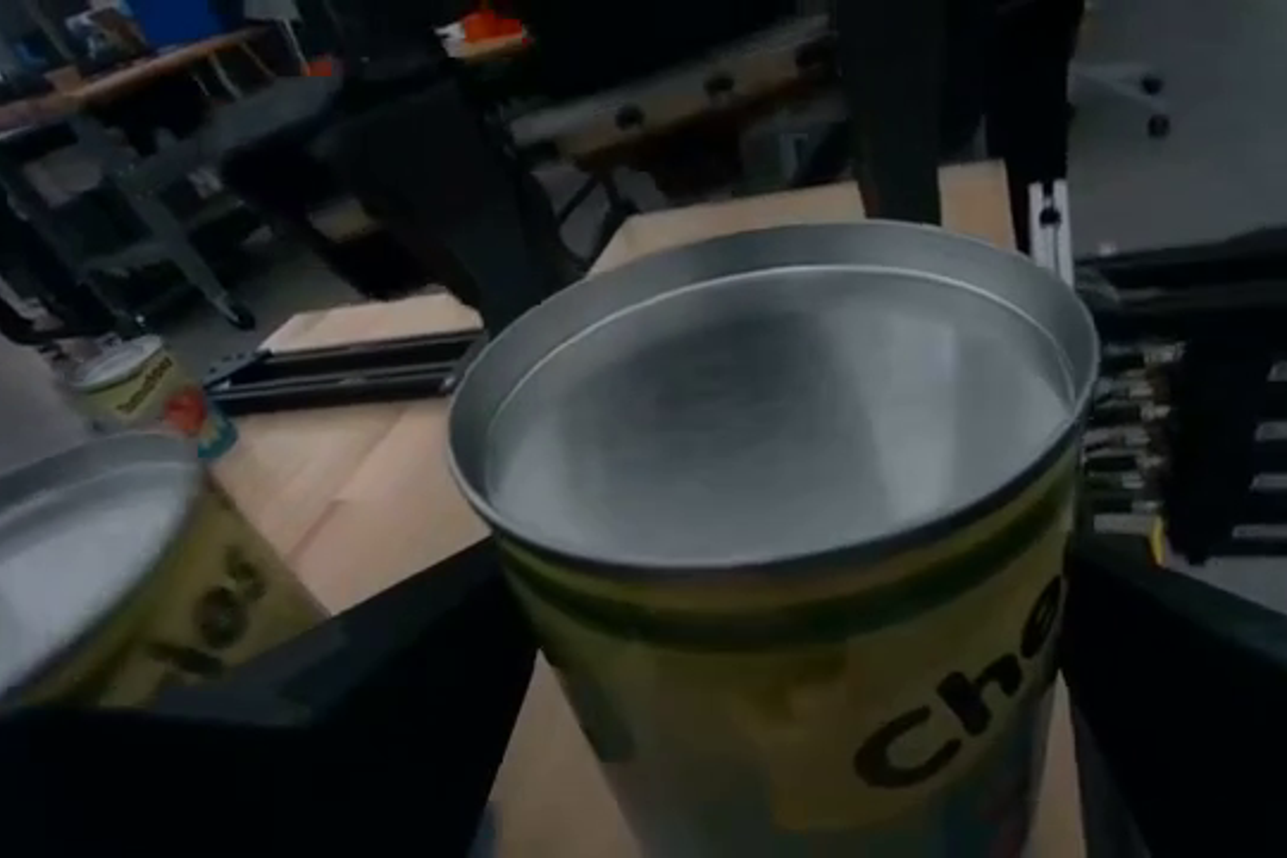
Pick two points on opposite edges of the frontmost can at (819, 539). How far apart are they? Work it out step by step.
Actual span ≈ 6.1 cm
Endpoints: (496, 539), (1066, 539)
Apparent span = 1066 − 496 = 570 px
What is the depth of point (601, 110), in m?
0.163
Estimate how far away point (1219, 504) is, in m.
0.516
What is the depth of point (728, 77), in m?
0.163
